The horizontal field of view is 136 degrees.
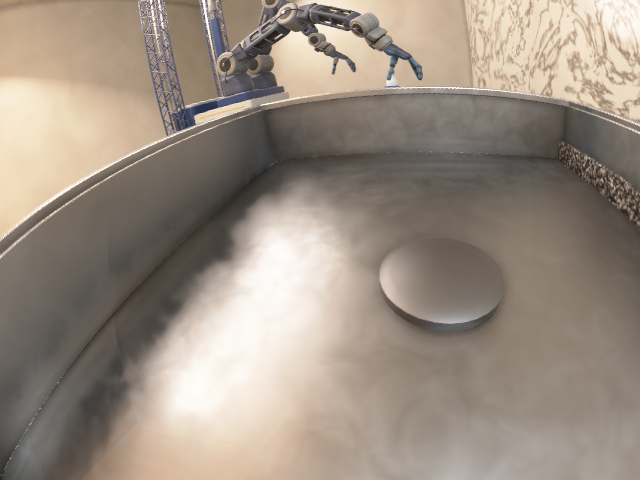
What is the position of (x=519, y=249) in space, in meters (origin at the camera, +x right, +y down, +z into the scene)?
(0.269, 0.013, 0.295)

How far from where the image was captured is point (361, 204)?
1.544 ft

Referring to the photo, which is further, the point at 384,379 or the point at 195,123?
the point at 195,123

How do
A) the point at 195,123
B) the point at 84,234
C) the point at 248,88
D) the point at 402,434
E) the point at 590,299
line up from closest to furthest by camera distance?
the point at 402,434, the point at 590,299, the point at 84,234, the point at 248,88, the point at 195,123

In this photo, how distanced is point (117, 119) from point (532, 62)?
100.99 inches

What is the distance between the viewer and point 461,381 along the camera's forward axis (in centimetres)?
17.8

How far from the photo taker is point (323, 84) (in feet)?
7.36

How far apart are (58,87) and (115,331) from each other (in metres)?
1.83

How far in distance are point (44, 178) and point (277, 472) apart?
6.101 feet

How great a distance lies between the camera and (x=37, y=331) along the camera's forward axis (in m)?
0.18

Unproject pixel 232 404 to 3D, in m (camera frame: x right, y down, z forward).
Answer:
(-0.075, 0.141, 0.193)

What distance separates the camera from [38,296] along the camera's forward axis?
194mm

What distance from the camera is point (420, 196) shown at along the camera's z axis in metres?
0.47

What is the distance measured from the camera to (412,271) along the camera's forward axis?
0.28m

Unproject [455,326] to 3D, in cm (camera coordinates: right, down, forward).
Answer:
(12.4, 7.9, 21.7)

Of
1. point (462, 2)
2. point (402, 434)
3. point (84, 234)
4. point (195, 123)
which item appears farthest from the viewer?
point (462, 2)

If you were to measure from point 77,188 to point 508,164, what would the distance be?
876mm

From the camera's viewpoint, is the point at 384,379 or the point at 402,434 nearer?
the point at 402,434

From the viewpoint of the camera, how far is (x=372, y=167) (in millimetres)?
634

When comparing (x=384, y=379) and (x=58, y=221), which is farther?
(x=58, y=221)

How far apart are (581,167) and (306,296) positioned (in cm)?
74.7

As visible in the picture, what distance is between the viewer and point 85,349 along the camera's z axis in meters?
0.25

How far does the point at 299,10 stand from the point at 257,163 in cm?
62.3
